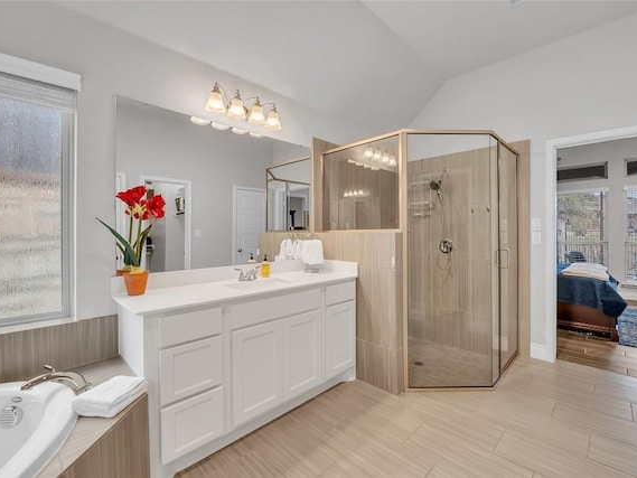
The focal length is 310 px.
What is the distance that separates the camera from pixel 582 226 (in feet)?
18.1

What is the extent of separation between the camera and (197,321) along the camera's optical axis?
5.30 feet

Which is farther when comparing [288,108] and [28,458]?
[288,108]

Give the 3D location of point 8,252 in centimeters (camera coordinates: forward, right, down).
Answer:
(165, -161, 7)

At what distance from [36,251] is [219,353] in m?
1.14

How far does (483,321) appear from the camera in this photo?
2917 mm

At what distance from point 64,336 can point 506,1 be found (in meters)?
3.83

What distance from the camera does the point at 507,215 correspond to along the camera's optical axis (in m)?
2.89

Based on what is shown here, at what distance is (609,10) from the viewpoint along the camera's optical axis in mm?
2488

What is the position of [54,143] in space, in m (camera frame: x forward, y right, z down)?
(1.77, -1.48, -0.53)

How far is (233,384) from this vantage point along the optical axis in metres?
1.77

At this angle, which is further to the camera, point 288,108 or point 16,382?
point 288,108

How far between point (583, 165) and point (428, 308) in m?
4.76

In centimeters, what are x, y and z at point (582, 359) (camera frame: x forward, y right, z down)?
(291, 256, 117)

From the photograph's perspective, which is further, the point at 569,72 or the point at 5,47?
the point at 569,72

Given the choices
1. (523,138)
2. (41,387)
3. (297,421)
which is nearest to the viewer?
(41,387)

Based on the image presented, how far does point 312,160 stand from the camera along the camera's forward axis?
3.02m

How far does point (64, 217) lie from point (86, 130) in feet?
1.68

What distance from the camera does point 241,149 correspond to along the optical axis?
8.17 ft

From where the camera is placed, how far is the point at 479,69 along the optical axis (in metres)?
3.39

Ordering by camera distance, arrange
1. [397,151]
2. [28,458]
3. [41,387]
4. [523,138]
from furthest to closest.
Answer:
1. [523,138]
2. [397,151]
3. [41,387]
4. [28,458]

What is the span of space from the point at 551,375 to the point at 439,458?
65.1 inches

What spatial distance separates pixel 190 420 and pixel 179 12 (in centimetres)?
238
